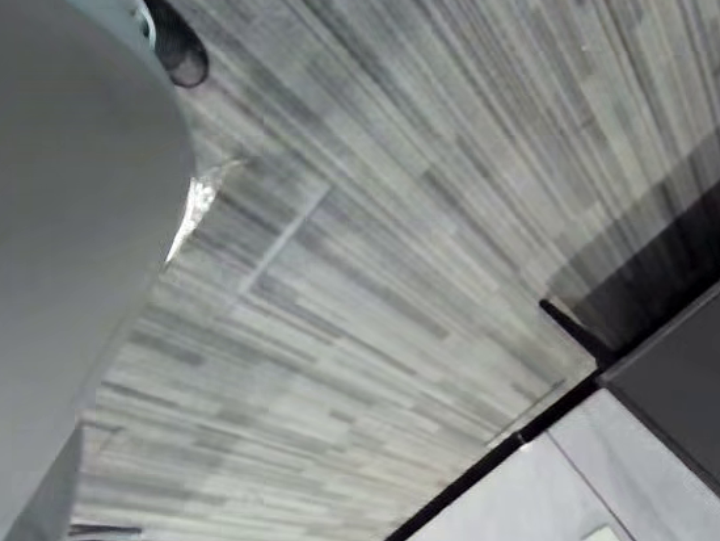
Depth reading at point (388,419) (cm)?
92
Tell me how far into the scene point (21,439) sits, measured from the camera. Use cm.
9
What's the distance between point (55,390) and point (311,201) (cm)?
59
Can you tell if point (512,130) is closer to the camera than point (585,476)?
Yes
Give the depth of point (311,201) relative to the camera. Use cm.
67
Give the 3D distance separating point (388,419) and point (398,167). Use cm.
58
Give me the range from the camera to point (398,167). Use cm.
71
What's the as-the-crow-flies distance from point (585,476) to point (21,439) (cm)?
122
